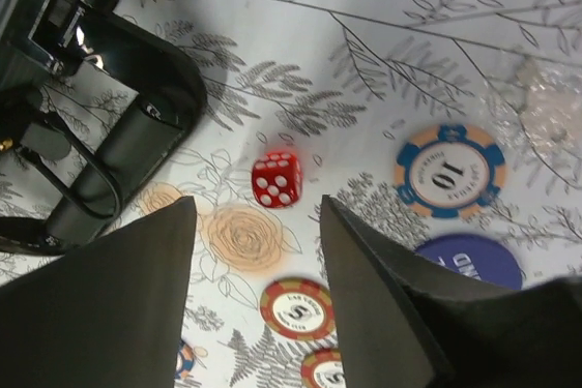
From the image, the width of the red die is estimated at 2cm.
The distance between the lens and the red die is 16cm.
